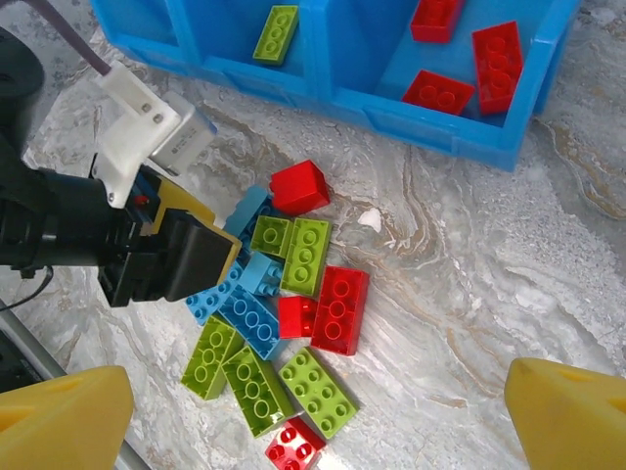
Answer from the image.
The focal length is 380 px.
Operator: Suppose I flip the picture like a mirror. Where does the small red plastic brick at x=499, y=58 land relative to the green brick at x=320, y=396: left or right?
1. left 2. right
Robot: 1
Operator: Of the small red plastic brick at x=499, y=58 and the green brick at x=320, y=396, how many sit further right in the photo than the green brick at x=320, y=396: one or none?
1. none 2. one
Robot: 2
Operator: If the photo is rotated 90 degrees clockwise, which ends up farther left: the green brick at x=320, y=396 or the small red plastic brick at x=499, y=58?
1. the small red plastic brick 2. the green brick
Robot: 2
